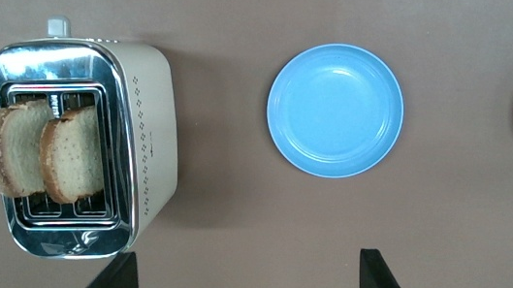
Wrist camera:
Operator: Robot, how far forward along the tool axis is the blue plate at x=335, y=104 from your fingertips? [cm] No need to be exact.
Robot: Around 40 centimetres forward.
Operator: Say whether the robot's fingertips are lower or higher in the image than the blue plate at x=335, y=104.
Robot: The robot's fingertips are lower in the image.
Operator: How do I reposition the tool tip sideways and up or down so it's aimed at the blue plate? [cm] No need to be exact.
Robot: Move 10 centimetres to the right and 4 centimetres up to align with the blue plate.
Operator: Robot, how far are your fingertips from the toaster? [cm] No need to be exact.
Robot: My estimate: 30 centimetres.
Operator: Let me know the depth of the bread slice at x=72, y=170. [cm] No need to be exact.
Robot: About 40 centimetres from the camera.
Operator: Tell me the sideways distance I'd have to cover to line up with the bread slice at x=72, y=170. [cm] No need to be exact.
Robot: About 20 centimetres to the left.
